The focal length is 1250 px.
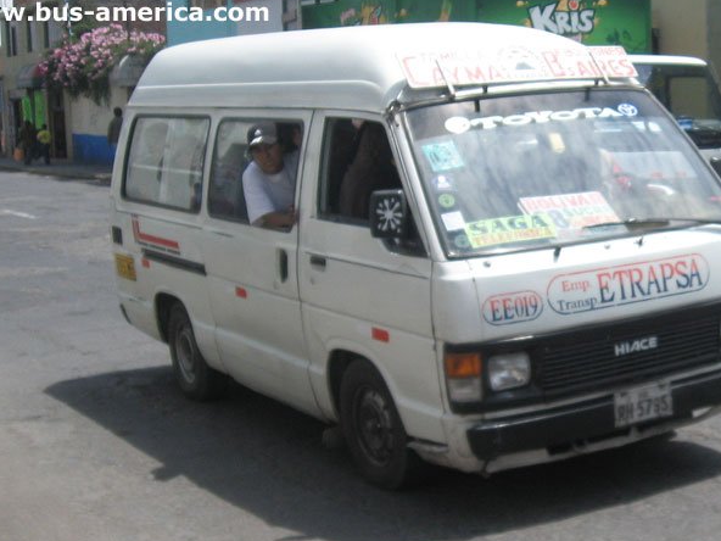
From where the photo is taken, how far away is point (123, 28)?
4493 cm

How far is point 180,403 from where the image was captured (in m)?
8.53

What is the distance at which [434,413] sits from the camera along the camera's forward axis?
18.4ft

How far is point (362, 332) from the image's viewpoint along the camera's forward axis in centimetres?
608

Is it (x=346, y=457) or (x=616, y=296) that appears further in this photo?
(x=346, y=457)

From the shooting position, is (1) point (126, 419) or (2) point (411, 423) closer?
(2) point (411, 423)

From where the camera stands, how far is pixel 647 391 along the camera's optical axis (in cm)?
575

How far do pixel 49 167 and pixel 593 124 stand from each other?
38728mm

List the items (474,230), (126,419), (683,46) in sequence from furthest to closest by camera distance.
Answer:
(683,46)
(126,419)
(474,230)

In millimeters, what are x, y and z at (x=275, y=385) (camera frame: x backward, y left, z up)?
(-7111, 480, -653)

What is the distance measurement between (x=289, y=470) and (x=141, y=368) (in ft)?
10.2

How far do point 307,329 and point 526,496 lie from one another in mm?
1441

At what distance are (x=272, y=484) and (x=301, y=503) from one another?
1.31 ft

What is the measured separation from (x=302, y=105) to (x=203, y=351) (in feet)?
6.66

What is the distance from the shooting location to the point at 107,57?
43182 millimetres

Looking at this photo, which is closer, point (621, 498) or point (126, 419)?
point (621, 498)

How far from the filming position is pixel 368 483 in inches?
252

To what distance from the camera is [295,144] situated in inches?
269

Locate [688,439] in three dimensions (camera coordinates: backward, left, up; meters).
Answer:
(-6.76, -1.78, -0.92)

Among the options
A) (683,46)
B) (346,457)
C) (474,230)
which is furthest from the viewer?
(683,46)

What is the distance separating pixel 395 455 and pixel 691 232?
5.88 ft

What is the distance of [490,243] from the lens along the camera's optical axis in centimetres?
560

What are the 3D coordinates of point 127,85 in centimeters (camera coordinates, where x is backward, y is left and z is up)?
(-4099, 760, 601)
